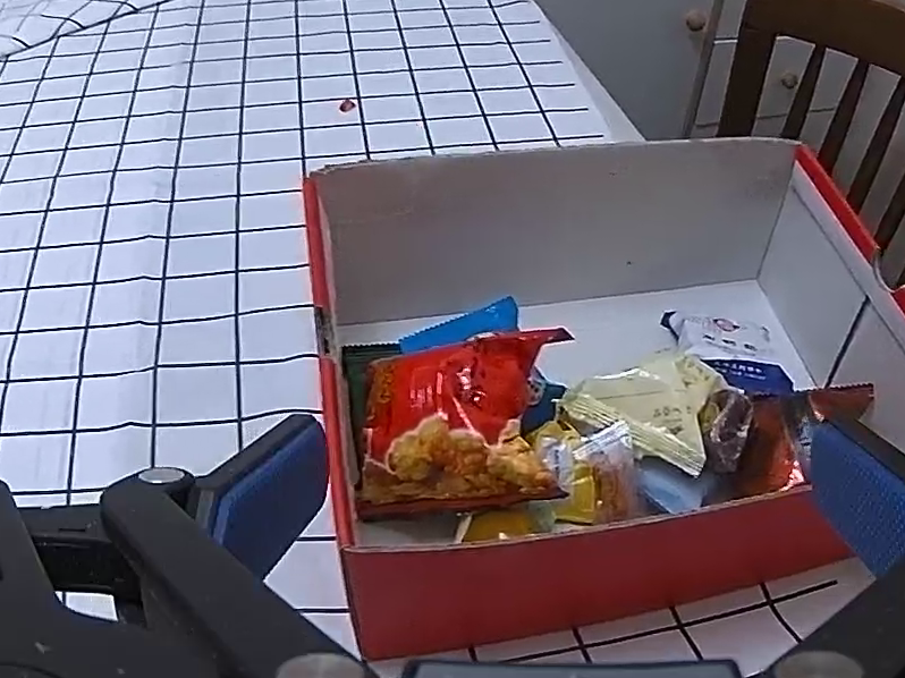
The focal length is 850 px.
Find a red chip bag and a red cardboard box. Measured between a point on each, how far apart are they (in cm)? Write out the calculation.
Red chip bag: pixel (443, 410), depth ≈ 34.2 cm
Red cardboard box: pixel (614, 237), depth ≈ 48.5 cm
Gap in the image plane ≈ 10.4 cm
Depth gap = 48.5 − 34.2 = 14.3 cm
Distance = √(gap in the image plane² + depth gap²) = √(10.4² + 14.3²) = 17.7 cm
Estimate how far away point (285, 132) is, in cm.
61.0
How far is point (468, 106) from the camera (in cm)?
66.3
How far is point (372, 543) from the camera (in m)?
0.365
